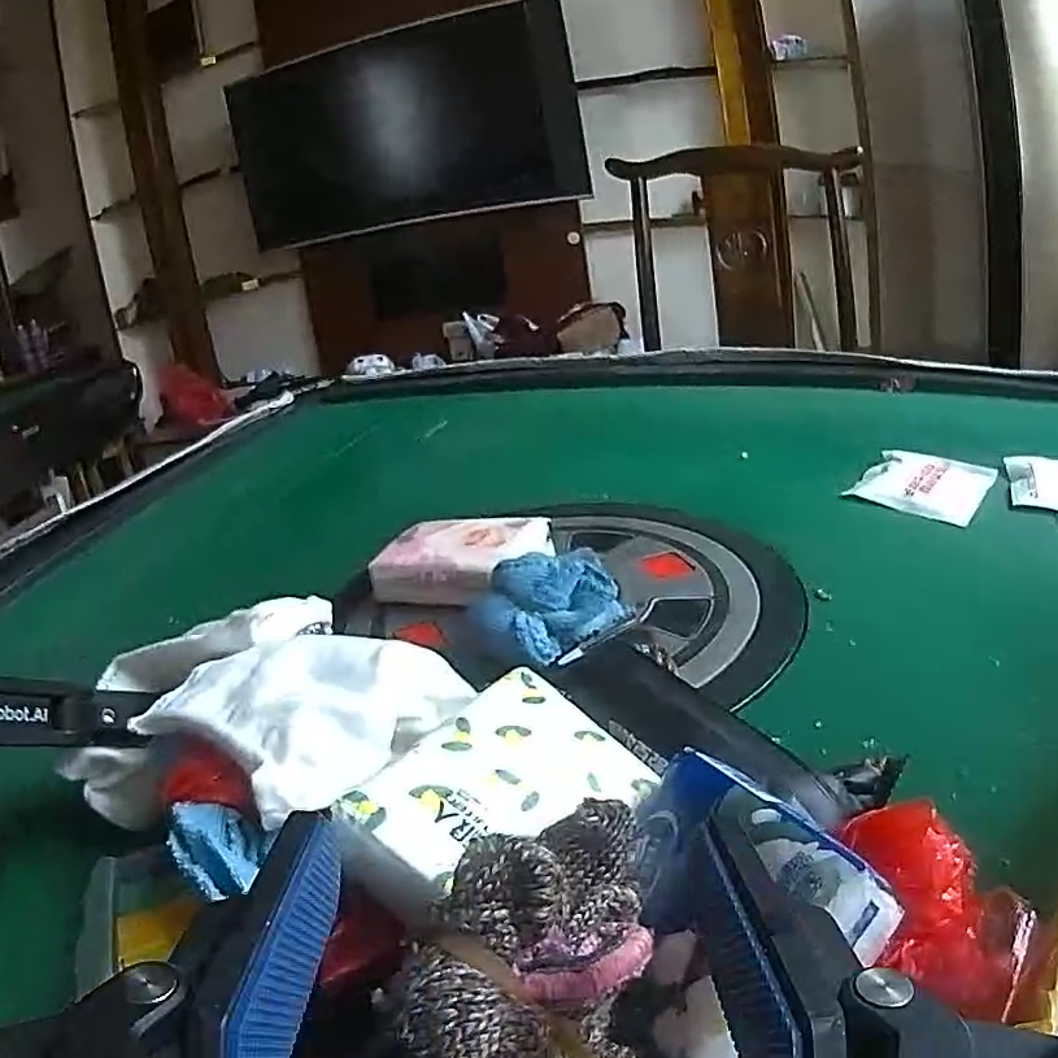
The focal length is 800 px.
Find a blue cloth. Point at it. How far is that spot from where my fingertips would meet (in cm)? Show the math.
Where the fingertips would meet: at (513, 862), depth ~ 12.9 cm
Blue cloth: at (544, 605), depth ~ 30.7 cm
Forward = object depth - fingertip depth = 30.7 - 12.9 = 17.8 cm
Right of the fingertips ~ 1.3 cm
Down from the fingertips ~ -5.0 cm
Straight-line distance = sqrt(forward**2 + right**2 + down**2) = sqrt(17.8**2 + 1.3**2 + (-5.0)**2) = 18.5 cm
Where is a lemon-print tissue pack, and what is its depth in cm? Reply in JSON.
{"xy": [516, 763], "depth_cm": 19.6}
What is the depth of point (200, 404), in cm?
288.6
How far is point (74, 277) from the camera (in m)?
2.89
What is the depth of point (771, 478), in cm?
46.1
